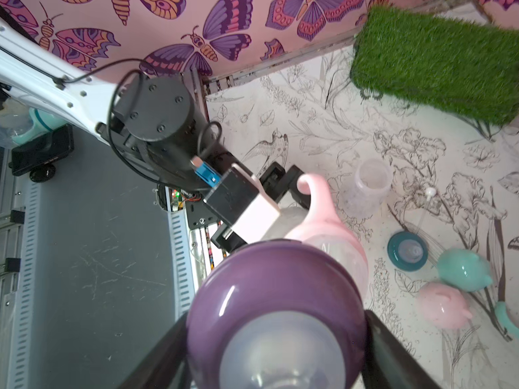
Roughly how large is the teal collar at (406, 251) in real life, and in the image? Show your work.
Real span: about 6.5 cm
Endpoints: (395, 266), (418, 236)
Span in pixels = sqrt((418 - 395)^2 + (266 - 236)^2) = 38 px
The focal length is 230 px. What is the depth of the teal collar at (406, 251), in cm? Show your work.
Distance = focal length * real span / span in pixels = 230 * 6.5 / 38 = 39.3 cm
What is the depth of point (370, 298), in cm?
41.8
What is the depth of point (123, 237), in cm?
51.9
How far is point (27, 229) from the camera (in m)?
0.563
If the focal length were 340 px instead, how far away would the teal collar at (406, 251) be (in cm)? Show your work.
Distance = focal length * real span / span in pixels = 340 * 6.5 / 38 = 58.2 cm
